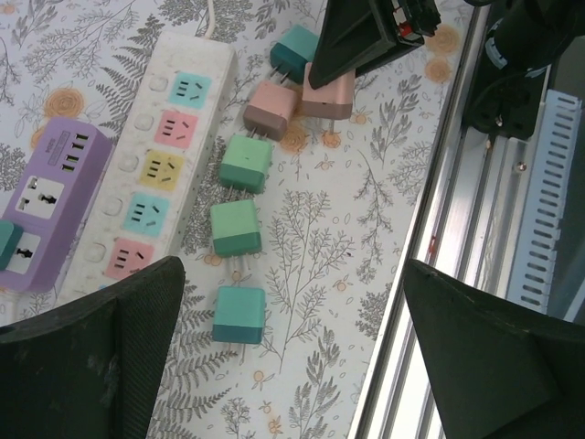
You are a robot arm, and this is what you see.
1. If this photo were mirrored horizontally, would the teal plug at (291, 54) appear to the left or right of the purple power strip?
Left.
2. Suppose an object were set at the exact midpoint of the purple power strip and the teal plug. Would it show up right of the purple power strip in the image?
Yes.
